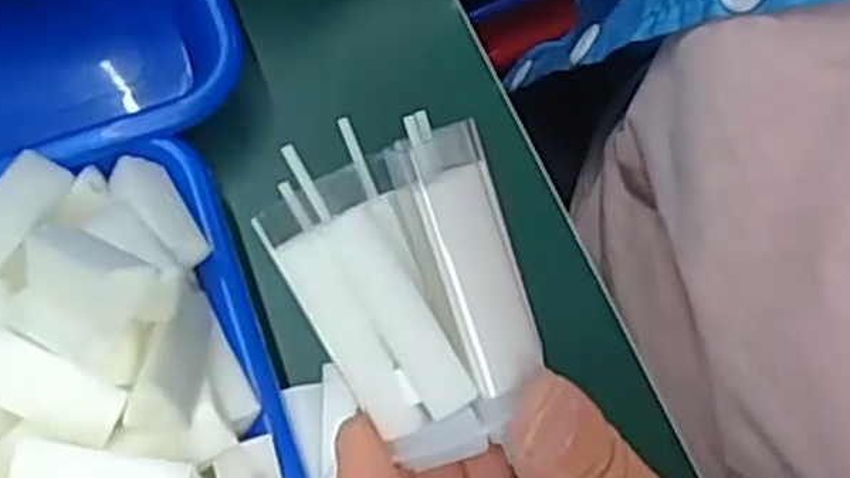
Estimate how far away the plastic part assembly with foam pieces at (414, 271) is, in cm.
20.7
